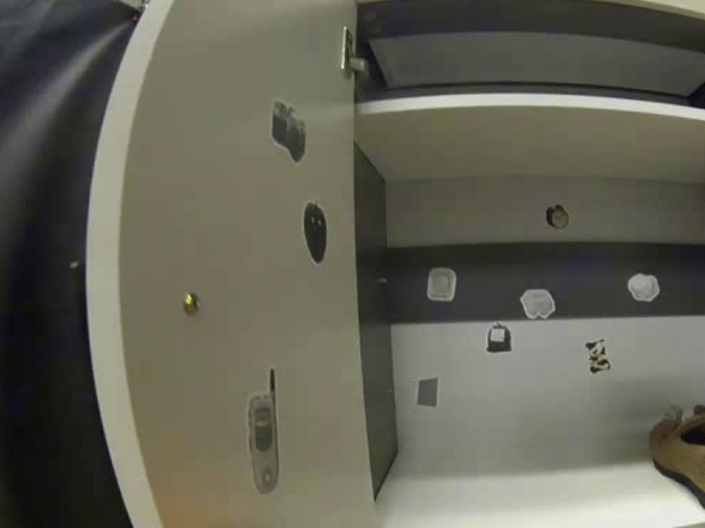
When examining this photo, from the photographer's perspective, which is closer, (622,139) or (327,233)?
(327,233)

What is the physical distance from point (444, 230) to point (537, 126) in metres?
0.239

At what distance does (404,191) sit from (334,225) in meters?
0.333

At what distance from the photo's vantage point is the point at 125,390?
0.356 feet

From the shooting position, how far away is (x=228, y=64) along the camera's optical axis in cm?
17.1

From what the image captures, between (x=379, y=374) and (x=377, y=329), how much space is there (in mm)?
60

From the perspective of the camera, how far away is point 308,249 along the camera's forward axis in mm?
257

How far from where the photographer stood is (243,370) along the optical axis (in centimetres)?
17.2

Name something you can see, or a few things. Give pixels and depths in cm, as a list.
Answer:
- white shelf (503, 513): 35.2 cm

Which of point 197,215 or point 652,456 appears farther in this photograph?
point 652,456

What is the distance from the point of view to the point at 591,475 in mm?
405

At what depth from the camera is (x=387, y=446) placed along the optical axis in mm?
499

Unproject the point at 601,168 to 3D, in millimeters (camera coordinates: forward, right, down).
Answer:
(493, 298, -150)

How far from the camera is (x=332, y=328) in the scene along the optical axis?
11.27 inches

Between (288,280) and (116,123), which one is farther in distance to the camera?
(288,280)

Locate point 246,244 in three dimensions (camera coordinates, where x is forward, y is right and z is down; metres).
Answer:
(0.187, -0.045, -0.010)

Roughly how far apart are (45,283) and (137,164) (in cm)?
53.3

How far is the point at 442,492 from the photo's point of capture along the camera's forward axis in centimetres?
41.8
